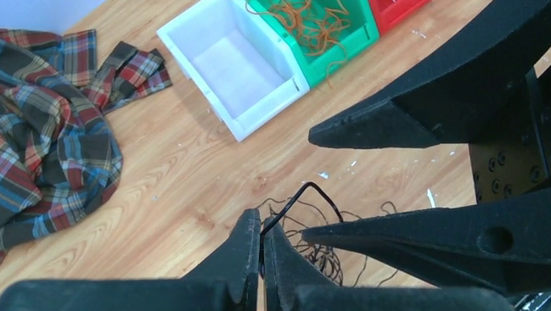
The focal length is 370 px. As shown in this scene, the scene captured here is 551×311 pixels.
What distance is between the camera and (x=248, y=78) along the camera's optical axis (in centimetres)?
54.6

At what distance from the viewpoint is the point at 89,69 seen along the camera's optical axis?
572mm

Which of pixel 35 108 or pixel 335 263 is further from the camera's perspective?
pixel 35 108

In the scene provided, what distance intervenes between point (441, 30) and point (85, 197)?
0.552 m

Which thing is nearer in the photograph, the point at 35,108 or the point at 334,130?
the point at 334,130

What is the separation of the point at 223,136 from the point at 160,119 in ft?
0.337

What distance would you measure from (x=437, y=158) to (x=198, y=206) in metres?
0.320

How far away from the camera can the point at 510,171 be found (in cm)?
14.7

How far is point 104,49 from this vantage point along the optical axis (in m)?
0.593

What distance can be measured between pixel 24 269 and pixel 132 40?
38.0cm

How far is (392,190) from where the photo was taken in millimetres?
470

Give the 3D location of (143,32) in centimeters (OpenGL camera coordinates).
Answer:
(-21.5, 19.9, -59.6)

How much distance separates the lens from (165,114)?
541mm

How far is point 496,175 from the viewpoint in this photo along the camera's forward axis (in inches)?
6.17

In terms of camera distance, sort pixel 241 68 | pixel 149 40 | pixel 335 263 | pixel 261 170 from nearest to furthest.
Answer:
1. pixel 335 263
2. pixel 261 170
3. pixel 241 68
4. pixel 149 40

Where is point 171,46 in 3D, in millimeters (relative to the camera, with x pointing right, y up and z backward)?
(-138, 144, -486)

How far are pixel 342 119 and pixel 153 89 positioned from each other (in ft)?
1.465

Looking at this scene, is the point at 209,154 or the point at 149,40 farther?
the point at 149,40

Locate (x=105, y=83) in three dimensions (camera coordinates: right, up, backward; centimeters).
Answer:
(-25.7, 10.9, -55.1)

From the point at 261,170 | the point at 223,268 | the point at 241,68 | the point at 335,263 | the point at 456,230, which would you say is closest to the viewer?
the point at 223,268

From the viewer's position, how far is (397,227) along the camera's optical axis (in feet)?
0.422

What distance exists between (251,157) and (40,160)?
0.294m

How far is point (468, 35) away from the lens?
0.430ft
